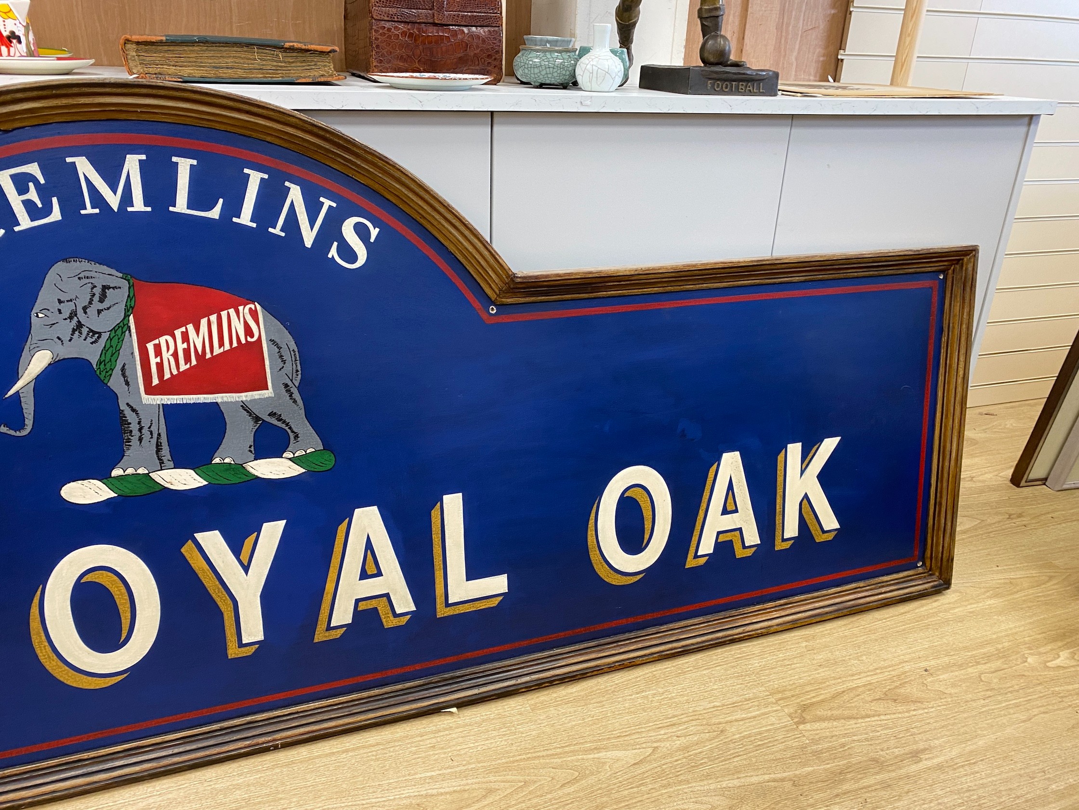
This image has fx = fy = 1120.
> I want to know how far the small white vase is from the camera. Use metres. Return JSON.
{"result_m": 2.08}
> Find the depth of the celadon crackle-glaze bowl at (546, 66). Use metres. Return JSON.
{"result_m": 2.11}
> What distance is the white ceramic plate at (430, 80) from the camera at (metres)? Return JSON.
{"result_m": 1.93}
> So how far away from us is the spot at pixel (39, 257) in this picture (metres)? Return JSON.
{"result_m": 1.73}
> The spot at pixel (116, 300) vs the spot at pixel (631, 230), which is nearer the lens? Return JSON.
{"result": "spot at pixel (116, 300)"}
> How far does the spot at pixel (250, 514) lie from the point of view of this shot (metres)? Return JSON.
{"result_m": 1.95}
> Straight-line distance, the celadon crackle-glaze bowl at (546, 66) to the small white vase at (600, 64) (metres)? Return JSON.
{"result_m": 0.10}
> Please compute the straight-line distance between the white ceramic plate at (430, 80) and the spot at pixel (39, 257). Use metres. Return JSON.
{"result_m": 0.70}
